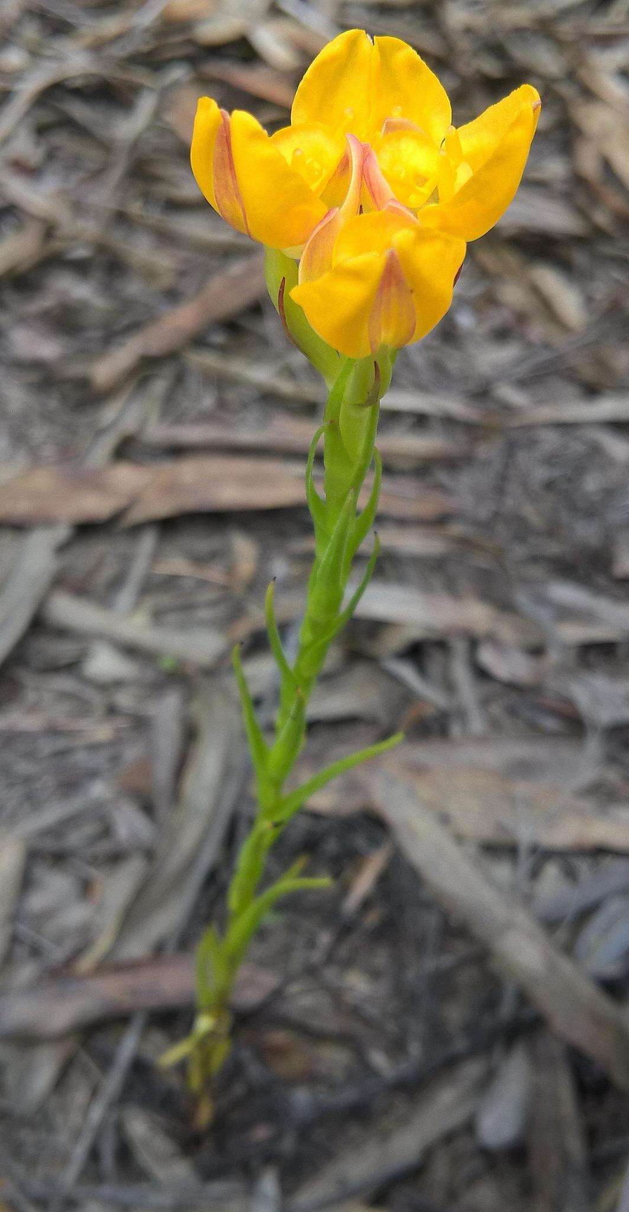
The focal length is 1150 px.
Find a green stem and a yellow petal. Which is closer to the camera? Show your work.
Green stem: pixel (293, 695), depth ≈ 14.6 cm
Yellow petal: pixel (382, 283), depth ≈ 10.9 cm
Depths: 10.9 < 14.6
Answer: yellow petal
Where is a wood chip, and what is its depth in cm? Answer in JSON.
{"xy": [134, 629], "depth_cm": 24.5}
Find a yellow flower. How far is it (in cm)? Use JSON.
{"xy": [367, 187], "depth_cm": 11.4}
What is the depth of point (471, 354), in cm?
29.9
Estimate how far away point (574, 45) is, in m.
0.31
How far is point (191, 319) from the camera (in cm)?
28.6
